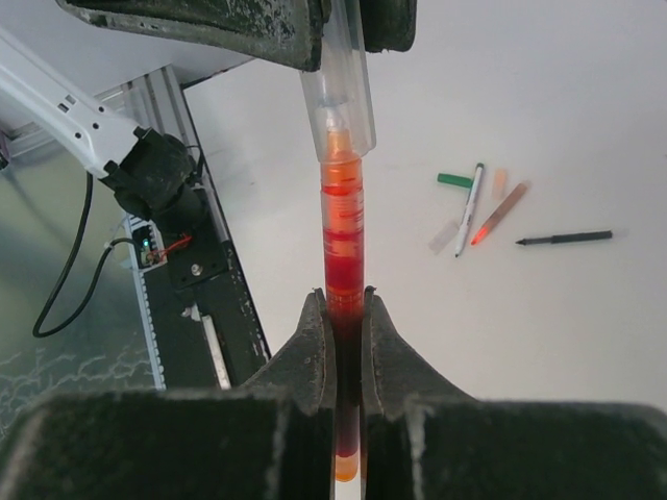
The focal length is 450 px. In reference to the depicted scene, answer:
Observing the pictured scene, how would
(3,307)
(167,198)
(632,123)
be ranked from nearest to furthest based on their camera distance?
(167,198)
(632,123)
(3,307)

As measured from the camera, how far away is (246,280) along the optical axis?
1.821ft

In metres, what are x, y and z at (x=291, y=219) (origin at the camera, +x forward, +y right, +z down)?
(0.580, -0.053, -0.039)

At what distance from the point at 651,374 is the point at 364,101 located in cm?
47.8

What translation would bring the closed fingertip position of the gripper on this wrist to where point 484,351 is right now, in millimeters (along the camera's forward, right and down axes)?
(312, 152, 89)

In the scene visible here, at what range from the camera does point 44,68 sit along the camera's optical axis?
1.369 ft

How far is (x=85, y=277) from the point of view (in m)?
0.60

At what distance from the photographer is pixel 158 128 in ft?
2.28

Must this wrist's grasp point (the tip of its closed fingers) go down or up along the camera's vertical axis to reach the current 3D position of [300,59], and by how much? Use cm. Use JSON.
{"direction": "up", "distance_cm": 5.0}

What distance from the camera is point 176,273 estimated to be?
0.56 meters

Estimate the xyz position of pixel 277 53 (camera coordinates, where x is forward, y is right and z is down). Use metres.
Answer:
(0.083, -0.010, -0.036)

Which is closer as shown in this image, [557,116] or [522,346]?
[522,346]

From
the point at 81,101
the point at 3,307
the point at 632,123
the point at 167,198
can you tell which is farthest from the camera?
the point at 3,307

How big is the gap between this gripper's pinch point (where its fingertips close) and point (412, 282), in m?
0.37

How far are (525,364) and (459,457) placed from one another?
469 mm

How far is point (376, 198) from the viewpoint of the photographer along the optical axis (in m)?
0.57

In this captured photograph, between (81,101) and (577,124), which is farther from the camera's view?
(577,124)

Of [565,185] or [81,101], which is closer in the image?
[81,101]

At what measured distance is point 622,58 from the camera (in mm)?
596

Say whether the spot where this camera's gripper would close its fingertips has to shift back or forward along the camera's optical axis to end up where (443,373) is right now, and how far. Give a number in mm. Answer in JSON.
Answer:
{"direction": "forward", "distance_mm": 312}

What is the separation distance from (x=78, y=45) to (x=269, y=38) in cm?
75.1

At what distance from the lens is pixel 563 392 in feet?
1.41

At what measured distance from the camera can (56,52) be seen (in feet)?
2.23

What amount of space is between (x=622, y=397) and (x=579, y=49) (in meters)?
0.48

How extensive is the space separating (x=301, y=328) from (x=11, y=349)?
2.013 ft

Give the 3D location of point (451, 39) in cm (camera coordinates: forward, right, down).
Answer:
(67.0, 18.0, -32.0)

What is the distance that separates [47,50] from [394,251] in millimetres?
589
